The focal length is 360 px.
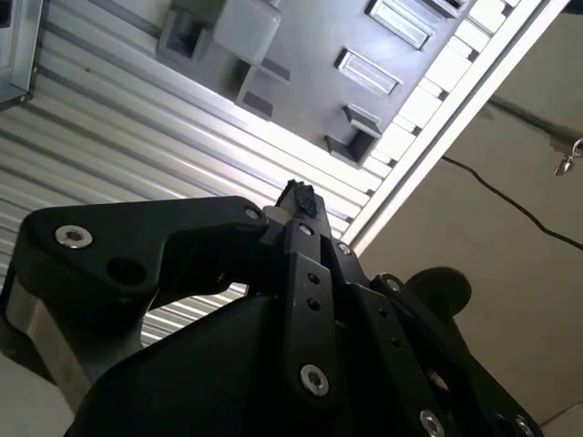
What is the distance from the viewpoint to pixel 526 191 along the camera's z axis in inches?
51.40

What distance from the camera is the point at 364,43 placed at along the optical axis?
0.997ft

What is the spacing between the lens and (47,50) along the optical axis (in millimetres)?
309

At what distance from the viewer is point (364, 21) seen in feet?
0.968

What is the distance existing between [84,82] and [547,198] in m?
1.522

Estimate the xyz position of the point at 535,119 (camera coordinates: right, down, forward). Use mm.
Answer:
(356, -143, 519)

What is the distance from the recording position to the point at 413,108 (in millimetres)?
343

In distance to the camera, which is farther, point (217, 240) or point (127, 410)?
point (217, 240)

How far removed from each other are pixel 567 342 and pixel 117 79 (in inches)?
89.28

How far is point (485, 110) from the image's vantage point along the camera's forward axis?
1.133 meters

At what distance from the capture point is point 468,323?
5.555ft

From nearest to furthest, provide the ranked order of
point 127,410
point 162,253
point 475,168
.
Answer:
point 127,410 → point 162,253 → point 475,168

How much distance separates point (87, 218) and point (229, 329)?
0.124ft

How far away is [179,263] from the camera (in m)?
0.091

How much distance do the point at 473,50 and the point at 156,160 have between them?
1.038 ft

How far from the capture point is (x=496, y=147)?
3.958 feet

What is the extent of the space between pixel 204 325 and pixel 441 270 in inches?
62.70

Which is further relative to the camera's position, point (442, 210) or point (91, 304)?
point (442, 210)

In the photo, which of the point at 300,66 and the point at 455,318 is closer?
the point at 300,66

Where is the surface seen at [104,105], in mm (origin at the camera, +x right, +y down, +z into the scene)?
(-175, -106, 335)

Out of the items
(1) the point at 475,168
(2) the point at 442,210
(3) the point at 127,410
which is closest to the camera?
(3) the point at 127,410

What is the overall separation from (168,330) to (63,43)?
36.1 centimetres

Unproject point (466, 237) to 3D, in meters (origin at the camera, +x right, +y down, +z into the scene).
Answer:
(0.695, 0.077, 1.413)
